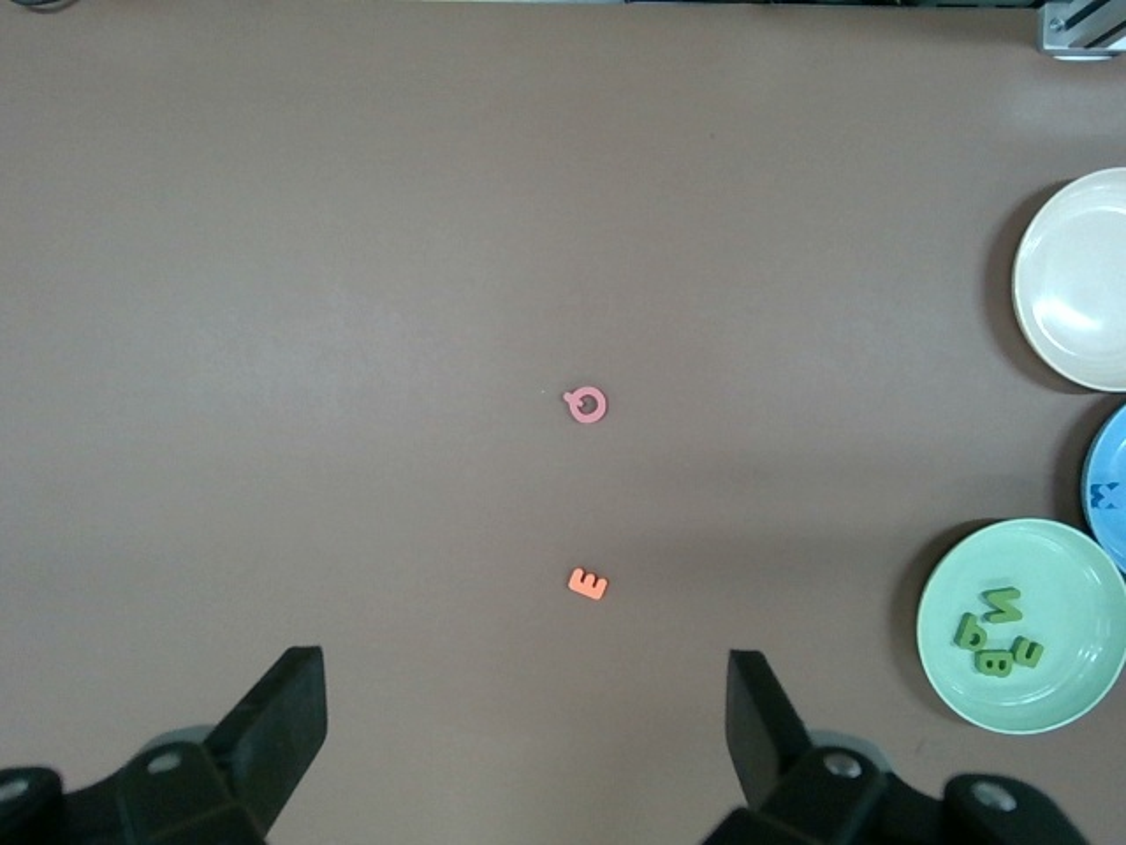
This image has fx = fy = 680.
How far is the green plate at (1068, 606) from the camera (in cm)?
62.6
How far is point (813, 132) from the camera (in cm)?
62.0
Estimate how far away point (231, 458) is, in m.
0.617
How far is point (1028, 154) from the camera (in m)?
0.626
